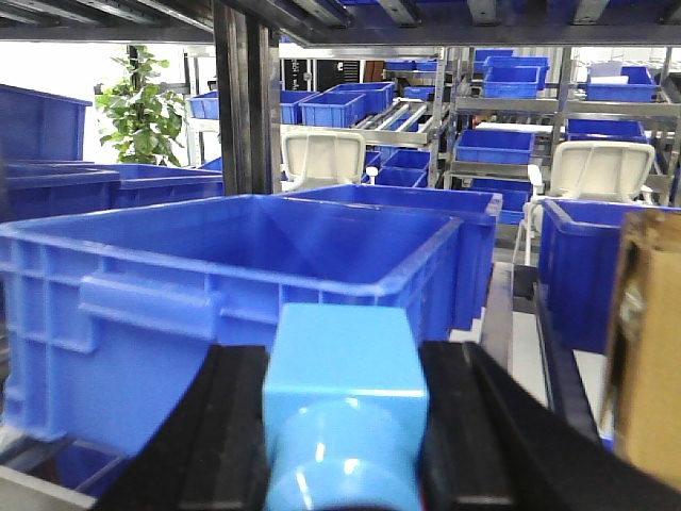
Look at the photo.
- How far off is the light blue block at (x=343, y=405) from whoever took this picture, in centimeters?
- It's about 9.3 cm away.
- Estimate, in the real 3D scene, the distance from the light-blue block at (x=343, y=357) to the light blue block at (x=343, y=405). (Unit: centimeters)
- Around 1.1 cm.
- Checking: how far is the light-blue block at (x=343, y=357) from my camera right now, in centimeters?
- The depth is 10.2 cm.
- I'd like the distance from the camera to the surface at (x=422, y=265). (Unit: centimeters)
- Somewhere near 41.3 cm.
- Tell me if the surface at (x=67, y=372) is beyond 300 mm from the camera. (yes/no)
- Yes.
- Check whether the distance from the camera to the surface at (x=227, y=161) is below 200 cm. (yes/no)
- Yes.
